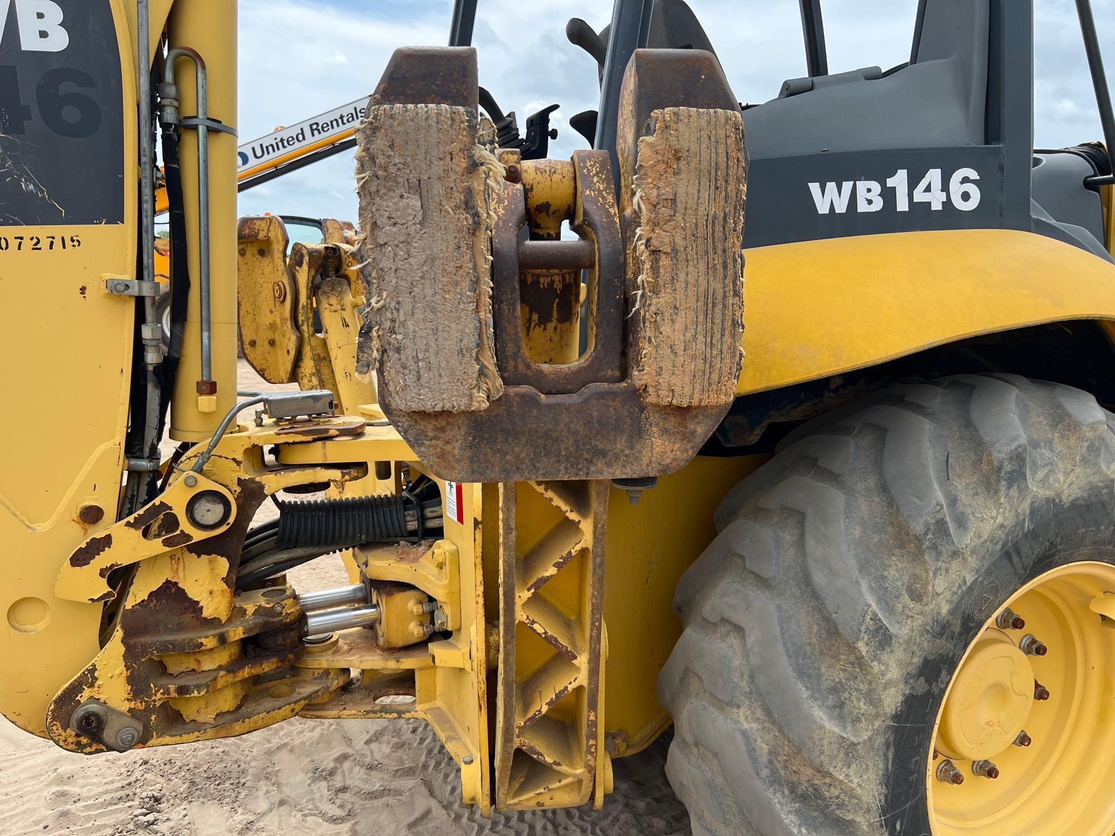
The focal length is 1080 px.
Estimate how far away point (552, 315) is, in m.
1.57
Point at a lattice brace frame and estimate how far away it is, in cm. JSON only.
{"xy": [548, 641], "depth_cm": 170.0}
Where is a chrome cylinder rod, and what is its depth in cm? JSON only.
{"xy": [340, 618], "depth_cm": 222.0}
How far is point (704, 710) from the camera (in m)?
1.67
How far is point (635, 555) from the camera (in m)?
1.97
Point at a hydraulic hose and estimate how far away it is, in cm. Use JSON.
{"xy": [342, 521], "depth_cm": 223.8}
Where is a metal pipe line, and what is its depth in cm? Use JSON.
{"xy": [203, 194], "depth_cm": 195.2}
